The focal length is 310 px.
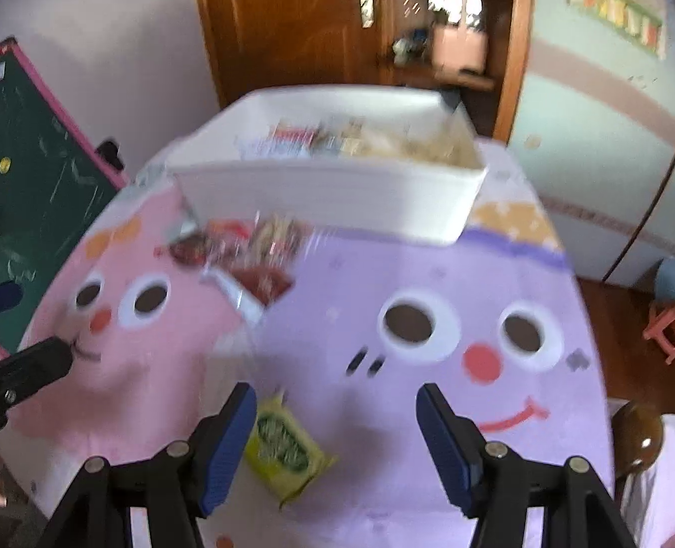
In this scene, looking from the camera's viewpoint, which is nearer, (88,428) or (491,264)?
(88,428)

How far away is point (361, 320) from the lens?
0.24 m

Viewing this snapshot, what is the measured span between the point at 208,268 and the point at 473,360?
0.792 feet

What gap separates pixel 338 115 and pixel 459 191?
0.929 feet

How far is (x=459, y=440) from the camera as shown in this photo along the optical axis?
6.9 cm

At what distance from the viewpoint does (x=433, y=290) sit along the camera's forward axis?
10.12 inches

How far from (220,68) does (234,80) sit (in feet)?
0.37

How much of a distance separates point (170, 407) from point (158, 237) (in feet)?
0.73

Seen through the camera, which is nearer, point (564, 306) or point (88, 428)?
point (88, 428)

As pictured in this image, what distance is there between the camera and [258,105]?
0.43 m

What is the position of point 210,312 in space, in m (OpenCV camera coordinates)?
(-0.113, 0.032, 0.253)

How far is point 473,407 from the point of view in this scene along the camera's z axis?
18.6cm

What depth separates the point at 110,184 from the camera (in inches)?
23.14

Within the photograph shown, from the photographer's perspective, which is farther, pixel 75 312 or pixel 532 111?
pixel 532 111

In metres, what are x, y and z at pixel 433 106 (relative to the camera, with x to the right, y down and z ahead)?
(0.139, -0.249, 0.386)

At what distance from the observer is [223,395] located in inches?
7.98

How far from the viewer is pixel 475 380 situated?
200 millimetres

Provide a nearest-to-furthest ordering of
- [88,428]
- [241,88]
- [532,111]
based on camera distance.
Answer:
[88,428], [532,111], [241,88]

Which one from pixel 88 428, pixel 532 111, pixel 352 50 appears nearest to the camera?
pixel 88 428

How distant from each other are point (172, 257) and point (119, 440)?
0.654ft

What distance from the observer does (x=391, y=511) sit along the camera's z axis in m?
0.14

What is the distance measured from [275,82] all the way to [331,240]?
1.45 metres

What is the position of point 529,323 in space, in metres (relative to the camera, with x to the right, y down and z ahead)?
(0.168, 0.039, 0.228)
